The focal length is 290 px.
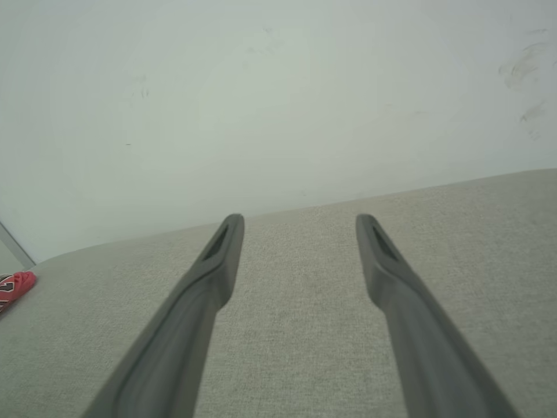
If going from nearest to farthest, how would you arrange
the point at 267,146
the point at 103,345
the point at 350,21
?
1. the point at 103,345
2. the point at 350,21
3. the point at 267,146

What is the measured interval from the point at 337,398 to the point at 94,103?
762 millimetres

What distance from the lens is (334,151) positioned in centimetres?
60.8

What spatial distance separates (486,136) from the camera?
53.1cm

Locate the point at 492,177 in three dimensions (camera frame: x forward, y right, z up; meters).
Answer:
(0.408, 0.327, 0.048)

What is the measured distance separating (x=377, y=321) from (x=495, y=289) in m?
0.106

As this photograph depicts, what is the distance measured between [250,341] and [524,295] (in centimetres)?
23.8

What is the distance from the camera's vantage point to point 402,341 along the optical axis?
0.217 ft

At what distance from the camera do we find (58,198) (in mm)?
833

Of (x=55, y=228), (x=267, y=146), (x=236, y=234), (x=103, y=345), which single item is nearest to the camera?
(x=236, y=234)

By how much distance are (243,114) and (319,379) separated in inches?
20.77

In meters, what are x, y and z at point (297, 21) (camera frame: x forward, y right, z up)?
(0.504, 0.035, 0.341)

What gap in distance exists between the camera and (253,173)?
2.204 ft

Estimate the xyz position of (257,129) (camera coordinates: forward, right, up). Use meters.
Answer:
(0.618, -0.045, 0.174)

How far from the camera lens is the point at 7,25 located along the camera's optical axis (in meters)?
0.614

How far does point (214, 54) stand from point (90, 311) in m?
0.491

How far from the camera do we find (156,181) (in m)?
0.737

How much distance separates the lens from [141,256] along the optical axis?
48.9 centimetres

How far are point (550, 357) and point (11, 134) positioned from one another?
1103 mm

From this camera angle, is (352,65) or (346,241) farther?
(352,65)

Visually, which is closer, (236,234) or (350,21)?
(236,234)

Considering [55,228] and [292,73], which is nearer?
[292,73]

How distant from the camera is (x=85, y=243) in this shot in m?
0.905
